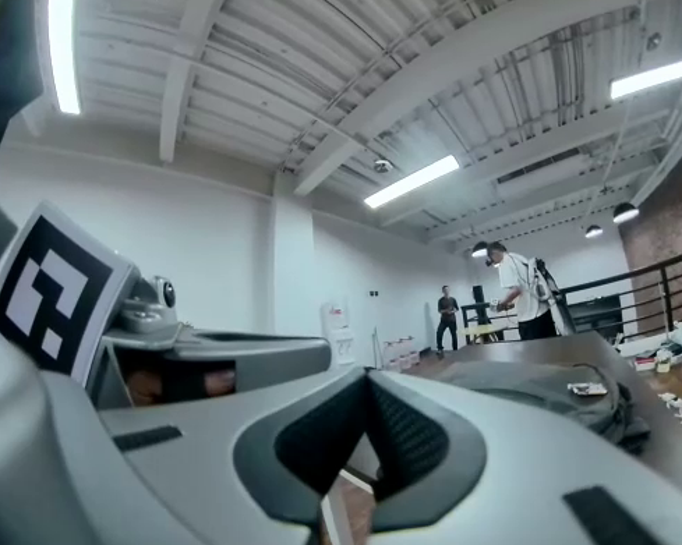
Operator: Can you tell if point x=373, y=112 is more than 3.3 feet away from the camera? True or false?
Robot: true
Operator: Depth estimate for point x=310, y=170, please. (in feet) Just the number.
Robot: 7.3
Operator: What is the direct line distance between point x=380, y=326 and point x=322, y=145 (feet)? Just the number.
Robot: 9.2
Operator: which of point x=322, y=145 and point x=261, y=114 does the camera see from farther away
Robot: point x=322, y=145
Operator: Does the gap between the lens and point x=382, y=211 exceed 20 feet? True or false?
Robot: false
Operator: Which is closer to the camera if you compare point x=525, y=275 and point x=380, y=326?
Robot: point x=525, y=275
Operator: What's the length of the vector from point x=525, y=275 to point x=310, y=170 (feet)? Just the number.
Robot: 7.9
